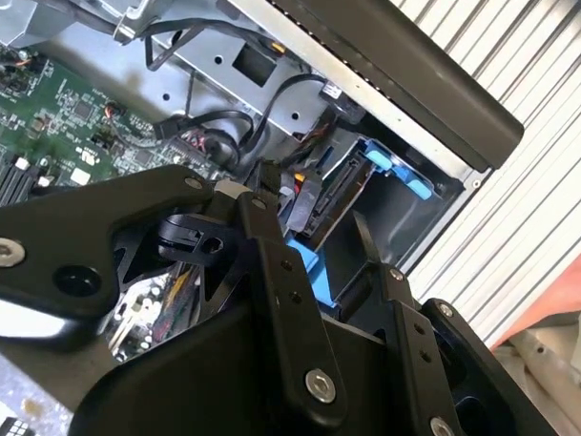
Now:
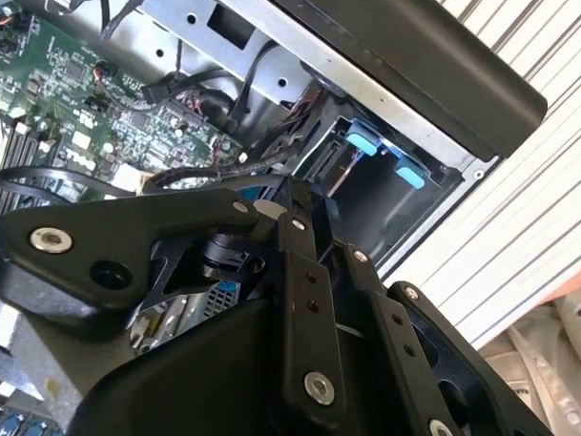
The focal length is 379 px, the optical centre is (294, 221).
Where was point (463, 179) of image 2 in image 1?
[464, 189]
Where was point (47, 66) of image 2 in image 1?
[55, 105]
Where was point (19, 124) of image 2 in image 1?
[20, 160]
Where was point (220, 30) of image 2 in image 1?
[243, 69]
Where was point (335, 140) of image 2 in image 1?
[354, 159]
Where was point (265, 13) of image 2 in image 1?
[308, 46]
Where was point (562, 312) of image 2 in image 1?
[523, 350]
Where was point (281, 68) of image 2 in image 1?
[296, 103]
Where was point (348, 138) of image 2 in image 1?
[368, 155]
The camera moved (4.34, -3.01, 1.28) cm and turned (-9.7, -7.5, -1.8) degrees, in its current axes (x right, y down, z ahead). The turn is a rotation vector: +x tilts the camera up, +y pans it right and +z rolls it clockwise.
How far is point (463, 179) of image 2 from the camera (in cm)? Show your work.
Match in image 1: (464, 189)
Lens distortion: small
Corrected for the turn = (464, 189) rotated by (9.7, 7.5, 1.8) degrees = (536, 125)
Shift in x = 536 - 463 = 73 px
Pixels from centre = 536 - 294 = 242 px
Depth = (focal length * move right - pixels from centre * move ahead) / shift = (379 * 4.34 - 242 * 1.28) / 73 = (1644.86 - 309.76) / 73 = 1335.1 / 73 = 18.3 cm
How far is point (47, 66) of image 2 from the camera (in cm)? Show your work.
Match in image 1: (55, 105)
Lens distortion: small
Corrected for the turn = (55, 105) rotated by (9.7, 7.5, 1.8) degrees = (111, 35)
Shift in x = 111 - 47 = 64 px
Pixels from centre = 111 - 294 = -183 px
Depth = (focal length * move right - pixels from centre * move ahead) / shift = (379 * 4.34 - (-183) * 1.28) / 64 = (1644.86 - (-234.24)) / 64 = 1879.1 / 64 = 29.4 cm
